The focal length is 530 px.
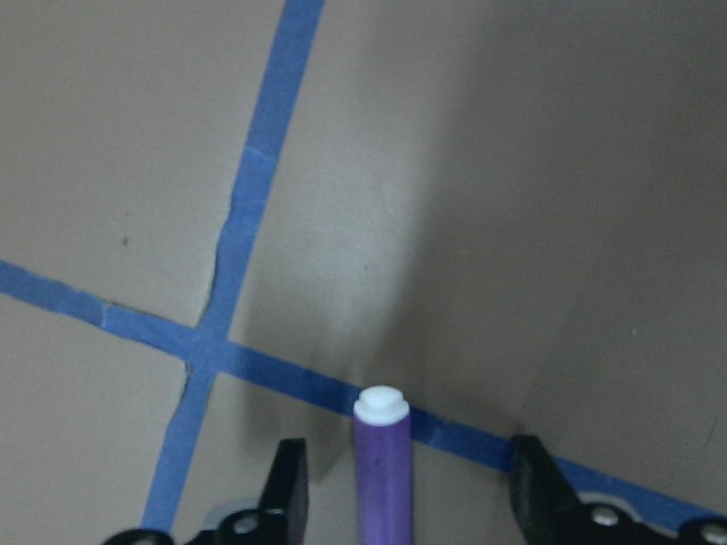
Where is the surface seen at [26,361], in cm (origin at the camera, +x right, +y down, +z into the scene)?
(-10.3, 2.7, 16.0)

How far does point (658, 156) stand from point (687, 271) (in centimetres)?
3.1

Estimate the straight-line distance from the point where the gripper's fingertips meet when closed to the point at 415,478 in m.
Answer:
0.005

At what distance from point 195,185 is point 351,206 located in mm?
43

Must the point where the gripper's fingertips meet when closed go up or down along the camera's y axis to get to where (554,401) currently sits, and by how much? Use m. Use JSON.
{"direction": "up", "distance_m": 0.022}

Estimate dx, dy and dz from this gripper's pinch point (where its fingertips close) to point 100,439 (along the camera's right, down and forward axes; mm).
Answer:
(-95, -6, 3)

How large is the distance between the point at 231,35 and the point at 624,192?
109 mm

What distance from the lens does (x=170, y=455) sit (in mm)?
162

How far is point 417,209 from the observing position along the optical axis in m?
0.14

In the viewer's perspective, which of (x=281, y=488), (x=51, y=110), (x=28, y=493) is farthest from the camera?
(x=28, y=493)

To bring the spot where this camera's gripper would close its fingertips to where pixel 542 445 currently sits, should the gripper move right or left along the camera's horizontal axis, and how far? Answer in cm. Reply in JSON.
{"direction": "right", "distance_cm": 3.8}

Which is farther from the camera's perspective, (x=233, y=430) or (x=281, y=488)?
(x=233, y=430)

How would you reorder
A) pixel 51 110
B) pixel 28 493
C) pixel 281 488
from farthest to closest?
pixel 28 493, pixel 51 110, pixel 281 488

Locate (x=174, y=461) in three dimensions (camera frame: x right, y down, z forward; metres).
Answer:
(-0.059, 0.058, 0.162)

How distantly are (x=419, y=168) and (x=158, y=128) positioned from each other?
0.07 metres

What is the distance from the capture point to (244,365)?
15.4 cm

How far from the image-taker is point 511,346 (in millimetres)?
146

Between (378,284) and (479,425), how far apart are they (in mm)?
50

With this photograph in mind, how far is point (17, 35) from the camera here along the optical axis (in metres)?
0.14

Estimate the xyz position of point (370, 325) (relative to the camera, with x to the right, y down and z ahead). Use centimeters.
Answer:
(0.1, 1.4, 14.8)

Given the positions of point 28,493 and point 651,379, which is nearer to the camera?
point 651,379

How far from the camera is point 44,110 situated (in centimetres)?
14.5

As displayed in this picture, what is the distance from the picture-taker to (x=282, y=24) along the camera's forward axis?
0.443 feet

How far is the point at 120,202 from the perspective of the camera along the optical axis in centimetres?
14.8

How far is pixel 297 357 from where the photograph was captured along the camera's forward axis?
5.99 inches

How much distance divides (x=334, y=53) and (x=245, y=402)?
0.331ft
